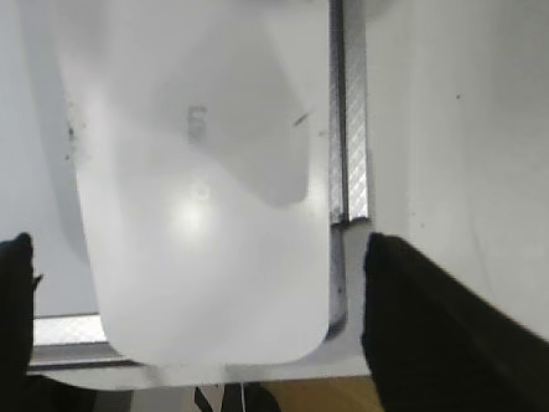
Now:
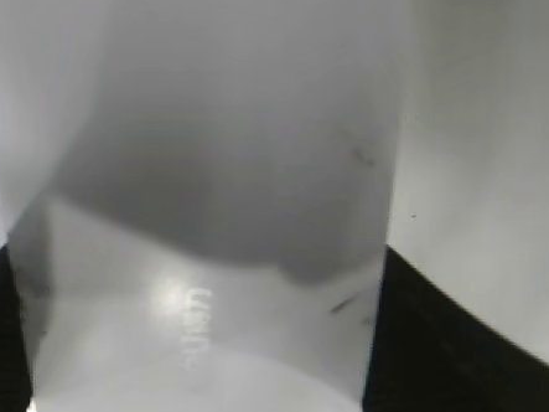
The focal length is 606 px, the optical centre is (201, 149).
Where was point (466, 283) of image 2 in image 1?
[530, 186]
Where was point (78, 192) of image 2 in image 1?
out of view
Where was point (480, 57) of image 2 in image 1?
out of view
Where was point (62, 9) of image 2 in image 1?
out of view
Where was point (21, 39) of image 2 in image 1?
out of view
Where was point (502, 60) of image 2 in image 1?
out of view
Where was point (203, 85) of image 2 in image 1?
out of view
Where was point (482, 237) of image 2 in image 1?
out of view
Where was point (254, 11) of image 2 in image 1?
out of view
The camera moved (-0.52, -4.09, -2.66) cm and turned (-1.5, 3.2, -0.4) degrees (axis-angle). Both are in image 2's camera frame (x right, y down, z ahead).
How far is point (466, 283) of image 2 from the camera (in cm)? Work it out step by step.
In image 1: (530, 186)
Lens distortion: small
Corrected for the turn = (530, 186) rotated by (1.5, -3.2, 0.4) degrees = (487, 171)
Shift in y = 171 - 283 = -112 px
Pixels from centre = 171 - 149 = 22 px
Depth = (focal length * move down - pixels from centre * move ahead) / shift = (606 * (-4.09) - 22 * (-2.66)) / (-112) = (-2478.54 - (-58.52)) / (-112) = -2420.02 / (-112) = 21.6 cm
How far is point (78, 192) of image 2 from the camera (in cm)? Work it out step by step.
In image 1: out of view, so can't triangulate
Estimated depth ~ 9.3 cm
